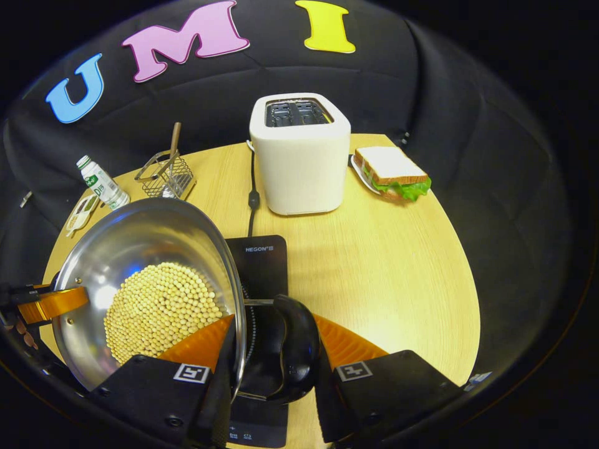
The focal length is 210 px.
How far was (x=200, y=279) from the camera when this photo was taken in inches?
6.91

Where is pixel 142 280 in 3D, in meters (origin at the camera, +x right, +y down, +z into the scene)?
(-0.184, 0.077, 0.176)

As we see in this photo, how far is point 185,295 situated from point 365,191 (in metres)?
0.34

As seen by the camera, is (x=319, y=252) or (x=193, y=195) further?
(x=193, y=195)

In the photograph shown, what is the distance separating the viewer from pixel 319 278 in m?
0.26

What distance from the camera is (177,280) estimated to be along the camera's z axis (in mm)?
177

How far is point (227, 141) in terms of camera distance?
61.7 cm

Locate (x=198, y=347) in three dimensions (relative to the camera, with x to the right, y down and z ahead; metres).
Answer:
(-0.050, 0.073, 0.075)

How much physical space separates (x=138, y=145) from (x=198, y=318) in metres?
0.75

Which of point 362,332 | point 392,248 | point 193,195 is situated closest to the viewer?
point 362,332

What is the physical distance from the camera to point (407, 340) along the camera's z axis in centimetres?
19.4

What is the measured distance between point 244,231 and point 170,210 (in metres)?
0.17

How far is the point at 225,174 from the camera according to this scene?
423 mm

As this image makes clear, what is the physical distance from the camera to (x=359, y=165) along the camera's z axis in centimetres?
37.0

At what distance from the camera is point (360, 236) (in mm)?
299

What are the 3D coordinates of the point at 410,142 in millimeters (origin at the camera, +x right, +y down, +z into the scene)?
(504, -404, 716)

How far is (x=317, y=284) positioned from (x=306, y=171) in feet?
0.54

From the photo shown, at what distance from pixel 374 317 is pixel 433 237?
0.18m

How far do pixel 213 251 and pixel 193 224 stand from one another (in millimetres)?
34

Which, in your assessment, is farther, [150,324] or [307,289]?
[307,289]

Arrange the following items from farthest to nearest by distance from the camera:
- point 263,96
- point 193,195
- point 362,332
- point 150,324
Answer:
1. point 263,96
2. point 193,195
3. point 362,332
4. point 150,324

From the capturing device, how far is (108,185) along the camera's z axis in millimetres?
314
